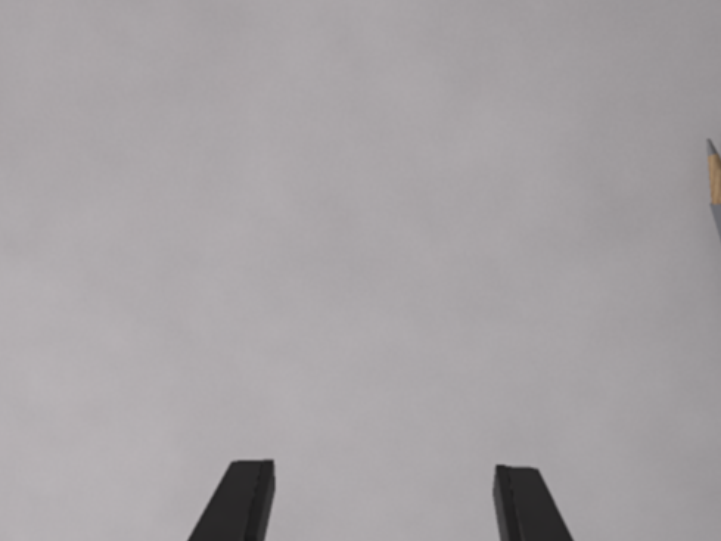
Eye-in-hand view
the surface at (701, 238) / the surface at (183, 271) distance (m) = 0.15
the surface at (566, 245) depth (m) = 0.20
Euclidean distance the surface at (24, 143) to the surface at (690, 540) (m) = 0.23
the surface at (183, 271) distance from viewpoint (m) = 0.22
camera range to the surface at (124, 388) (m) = 0.23
